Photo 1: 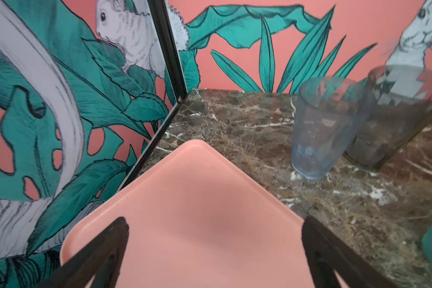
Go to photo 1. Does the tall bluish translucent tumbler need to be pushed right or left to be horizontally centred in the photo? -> Left.
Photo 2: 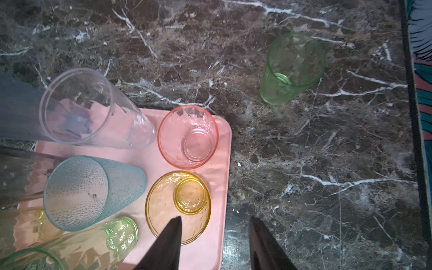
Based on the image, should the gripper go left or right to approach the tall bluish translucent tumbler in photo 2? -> Left.
